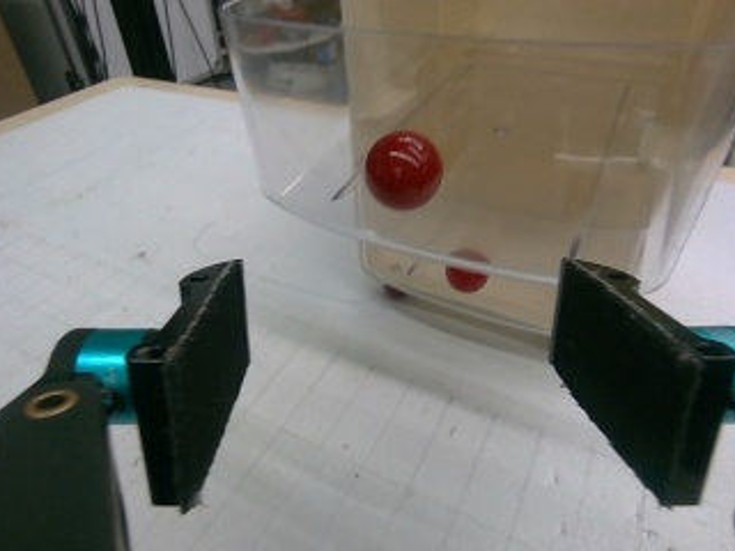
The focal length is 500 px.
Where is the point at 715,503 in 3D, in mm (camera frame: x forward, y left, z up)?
(180, -123, -81)

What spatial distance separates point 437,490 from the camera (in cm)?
18.7

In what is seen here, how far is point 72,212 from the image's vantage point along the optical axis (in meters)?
0.359

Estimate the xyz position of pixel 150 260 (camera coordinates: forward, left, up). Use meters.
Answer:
(0.307, 0.136, 0.009)

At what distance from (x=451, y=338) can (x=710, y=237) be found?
0.604 ft

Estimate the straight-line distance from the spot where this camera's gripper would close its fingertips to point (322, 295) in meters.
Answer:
0.166

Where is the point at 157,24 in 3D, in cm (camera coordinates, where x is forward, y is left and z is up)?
(115.8, 49.8, 59.7)

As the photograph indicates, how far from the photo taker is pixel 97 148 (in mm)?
451

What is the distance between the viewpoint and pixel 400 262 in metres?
0.244

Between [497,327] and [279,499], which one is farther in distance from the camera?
[497,327]

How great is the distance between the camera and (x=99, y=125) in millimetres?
496

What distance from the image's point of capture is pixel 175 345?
7.3cm

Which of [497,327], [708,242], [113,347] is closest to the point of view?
[113,347]

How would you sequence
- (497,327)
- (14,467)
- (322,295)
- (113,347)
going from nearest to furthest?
(14,467) → (113,347) → (497,327) → (322,295)

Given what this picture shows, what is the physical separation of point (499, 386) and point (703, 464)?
0.152m

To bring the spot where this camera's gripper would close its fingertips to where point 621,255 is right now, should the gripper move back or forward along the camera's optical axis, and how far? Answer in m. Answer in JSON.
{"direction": "forward", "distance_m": 0.068}

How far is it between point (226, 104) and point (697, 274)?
0.450m

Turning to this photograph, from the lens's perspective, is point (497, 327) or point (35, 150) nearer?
point (497, 327)

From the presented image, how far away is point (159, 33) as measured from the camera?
3.832 feet

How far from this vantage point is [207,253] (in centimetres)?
31.0

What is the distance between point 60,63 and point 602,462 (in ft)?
6.796

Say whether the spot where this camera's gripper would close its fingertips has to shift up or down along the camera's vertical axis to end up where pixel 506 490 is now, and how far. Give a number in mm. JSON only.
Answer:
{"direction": "down", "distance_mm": 73}

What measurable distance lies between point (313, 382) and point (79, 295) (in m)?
0.157

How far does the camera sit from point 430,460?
19.6 cm

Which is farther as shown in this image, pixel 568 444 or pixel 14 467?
pixel 568 444

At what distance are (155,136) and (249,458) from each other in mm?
369

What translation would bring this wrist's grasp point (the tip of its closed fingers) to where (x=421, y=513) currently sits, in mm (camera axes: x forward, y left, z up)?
(67, -15, -79)
